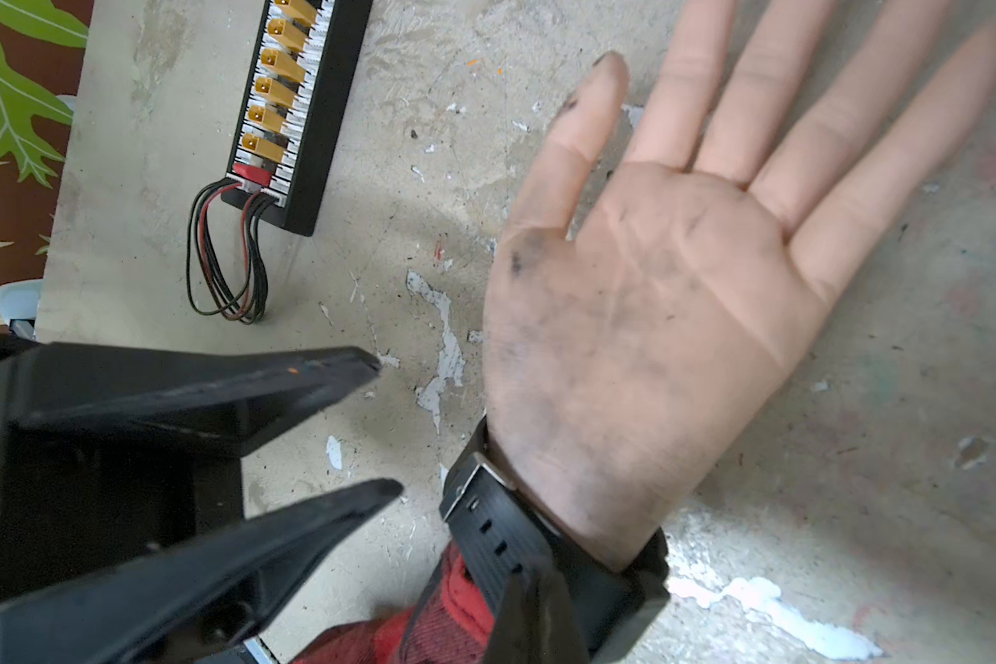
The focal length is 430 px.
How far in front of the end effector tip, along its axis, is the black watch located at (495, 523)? Approximately 2.2 centimeters.
